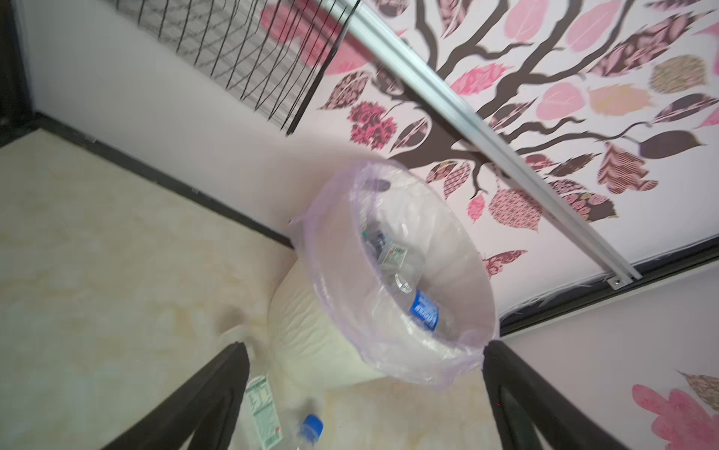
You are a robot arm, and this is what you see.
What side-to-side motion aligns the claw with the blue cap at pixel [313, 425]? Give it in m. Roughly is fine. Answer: 0.07 m left
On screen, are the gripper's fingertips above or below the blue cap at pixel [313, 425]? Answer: above
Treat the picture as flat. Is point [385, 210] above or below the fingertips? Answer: above
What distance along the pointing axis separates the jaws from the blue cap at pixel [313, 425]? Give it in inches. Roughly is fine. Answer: ~6 in
